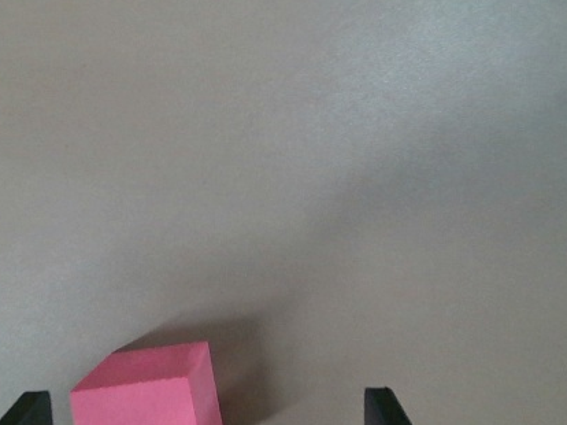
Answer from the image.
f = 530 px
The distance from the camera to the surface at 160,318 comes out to 307 mm.
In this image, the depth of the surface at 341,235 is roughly 301 mm.
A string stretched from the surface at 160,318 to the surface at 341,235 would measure 115 mm.
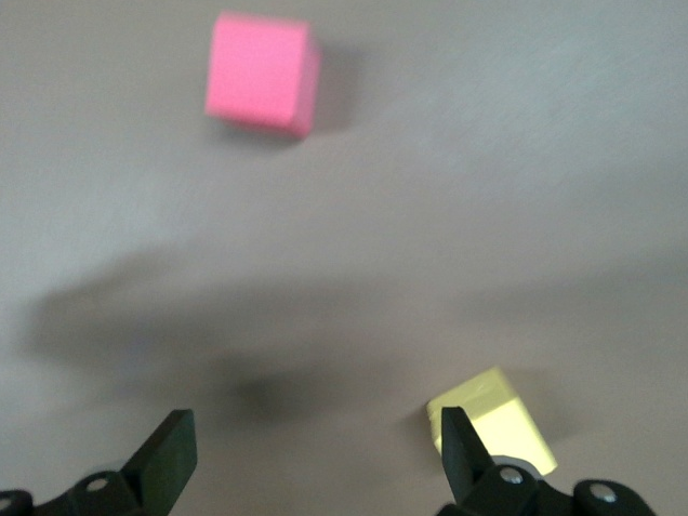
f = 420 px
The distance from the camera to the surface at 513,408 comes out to 282 mm.
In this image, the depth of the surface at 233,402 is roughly 372 mm.
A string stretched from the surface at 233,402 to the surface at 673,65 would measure 435 mm.
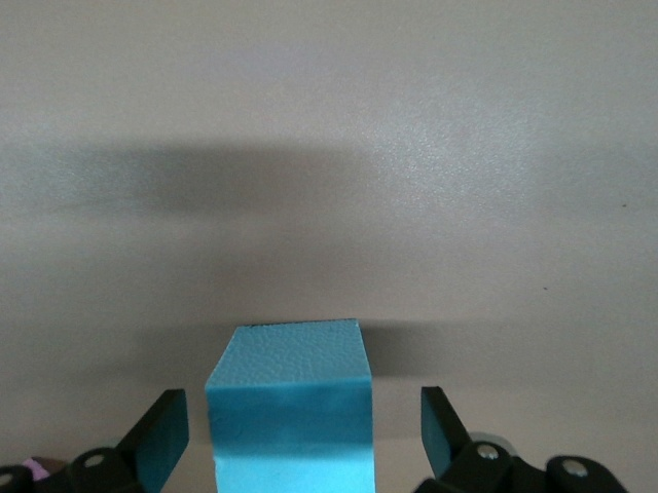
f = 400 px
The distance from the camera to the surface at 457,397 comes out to 204 mm.
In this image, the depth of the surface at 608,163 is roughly 184 mm.
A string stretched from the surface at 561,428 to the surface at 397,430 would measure 87 mm.
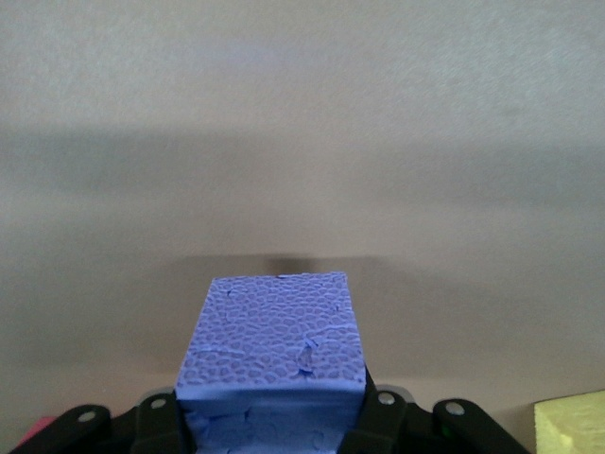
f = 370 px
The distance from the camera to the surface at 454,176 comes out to 189 mm.
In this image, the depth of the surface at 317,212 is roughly 196 mm.
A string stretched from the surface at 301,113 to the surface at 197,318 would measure 132 mm.
